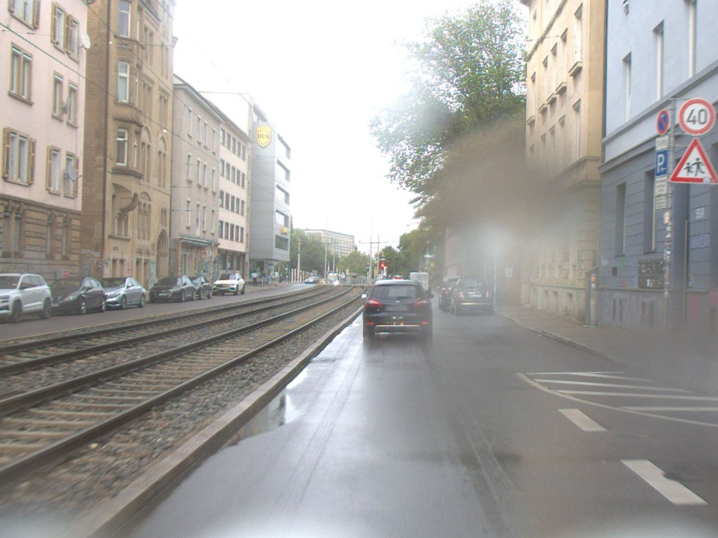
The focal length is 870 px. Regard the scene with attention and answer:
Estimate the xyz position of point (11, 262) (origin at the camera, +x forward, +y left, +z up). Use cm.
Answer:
(3817, 1463, 25)

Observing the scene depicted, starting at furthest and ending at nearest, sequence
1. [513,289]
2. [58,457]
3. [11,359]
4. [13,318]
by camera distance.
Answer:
[513,289] > [13,318] > [11,359] > [58,457]

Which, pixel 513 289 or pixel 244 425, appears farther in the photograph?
pixel 513 289

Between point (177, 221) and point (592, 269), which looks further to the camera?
point (177, 221)

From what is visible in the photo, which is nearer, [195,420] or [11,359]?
[195,420]

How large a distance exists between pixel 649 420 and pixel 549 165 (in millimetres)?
28639

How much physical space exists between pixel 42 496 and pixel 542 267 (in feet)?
111

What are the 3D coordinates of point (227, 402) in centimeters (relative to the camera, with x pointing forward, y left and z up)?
(1079, 160, -156)

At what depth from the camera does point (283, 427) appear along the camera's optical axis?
9396 mm

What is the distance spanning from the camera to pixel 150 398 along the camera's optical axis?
1134 cm

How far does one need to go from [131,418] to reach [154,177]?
51.9 metres

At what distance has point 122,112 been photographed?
51.5 m

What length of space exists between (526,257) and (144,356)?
2921cm

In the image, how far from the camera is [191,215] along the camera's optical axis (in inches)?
2746

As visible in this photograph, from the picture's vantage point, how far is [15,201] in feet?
126

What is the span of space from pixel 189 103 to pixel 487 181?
31.4 metres

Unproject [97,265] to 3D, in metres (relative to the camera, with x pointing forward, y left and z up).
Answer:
(49.89, 14.52, 0.16)

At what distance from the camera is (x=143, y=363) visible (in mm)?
14864

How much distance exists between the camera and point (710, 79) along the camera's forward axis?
17504 mm

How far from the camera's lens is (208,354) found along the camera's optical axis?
696 inches

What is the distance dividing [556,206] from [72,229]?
2462 cm

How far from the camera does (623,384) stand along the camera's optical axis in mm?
12585

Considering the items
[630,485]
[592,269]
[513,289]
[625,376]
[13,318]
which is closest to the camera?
[630,485]
